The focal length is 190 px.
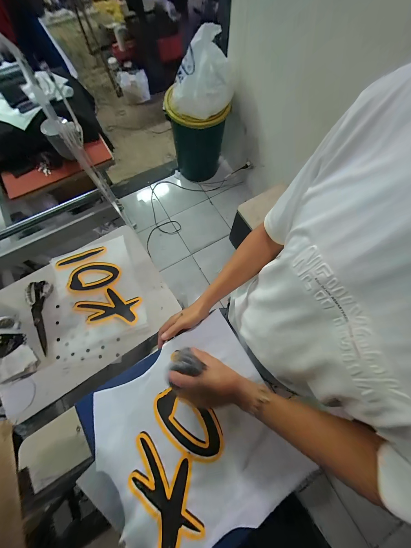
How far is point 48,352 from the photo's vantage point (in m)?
0.560

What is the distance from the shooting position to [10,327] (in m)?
0.554

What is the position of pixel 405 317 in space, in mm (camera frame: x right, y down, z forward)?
(170, 37, 160)

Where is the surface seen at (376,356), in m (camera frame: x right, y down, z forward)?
(0.163, 0.079, 0.180)

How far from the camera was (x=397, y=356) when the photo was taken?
0.543ft

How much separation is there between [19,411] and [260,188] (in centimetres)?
180.3

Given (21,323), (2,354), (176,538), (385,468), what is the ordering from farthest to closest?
(21,323) → (2,354) → (176,538) → (385,468)

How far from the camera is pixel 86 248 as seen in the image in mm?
659

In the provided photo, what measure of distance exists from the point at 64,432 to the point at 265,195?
1305mm

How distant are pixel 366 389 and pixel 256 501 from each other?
37.7cm

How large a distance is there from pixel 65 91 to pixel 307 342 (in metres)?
1.191

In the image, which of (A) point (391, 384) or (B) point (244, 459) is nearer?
(A) point (391, 384)

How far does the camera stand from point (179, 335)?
46.8cm

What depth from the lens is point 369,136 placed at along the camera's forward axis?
7.83 inches

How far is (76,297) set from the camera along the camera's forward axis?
0.607 meters

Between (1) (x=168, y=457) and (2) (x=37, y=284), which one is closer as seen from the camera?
(1) (x=168, y=457)

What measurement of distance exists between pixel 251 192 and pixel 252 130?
1.402 ft

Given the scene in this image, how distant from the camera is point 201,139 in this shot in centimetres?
130.0

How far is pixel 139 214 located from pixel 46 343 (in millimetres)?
1165

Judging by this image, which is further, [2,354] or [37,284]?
[37,284]

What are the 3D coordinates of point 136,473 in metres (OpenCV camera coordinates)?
(-0.137, 0.398, 0.376)

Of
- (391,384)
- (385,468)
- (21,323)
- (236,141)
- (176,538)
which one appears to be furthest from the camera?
(236,141)

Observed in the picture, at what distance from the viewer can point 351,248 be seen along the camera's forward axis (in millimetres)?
193
